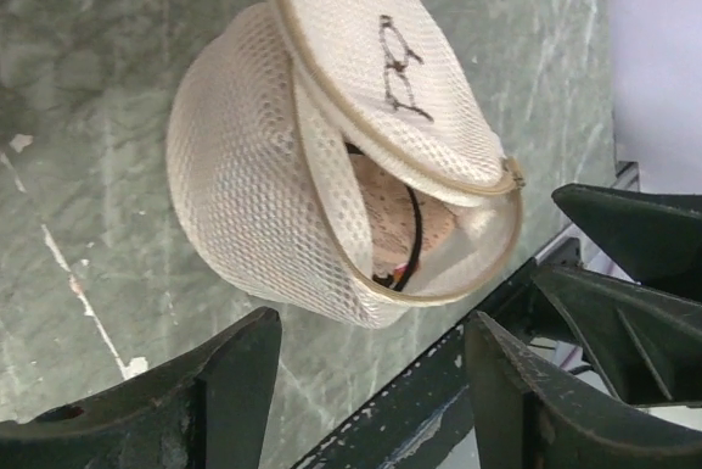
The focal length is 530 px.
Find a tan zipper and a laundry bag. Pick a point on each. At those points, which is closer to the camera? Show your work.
Tan zipper: at (510, 183), depth ~ 25.9 cm
Laundry bag: at (346, 180), depth ~ 20.8 cm
Comparison: 20.8 < 25.9
Closer to the camera: laundry bag
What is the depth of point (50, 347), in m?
0.25
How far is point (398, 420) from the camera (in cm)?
44.0
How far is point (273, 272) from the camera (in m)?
0.24
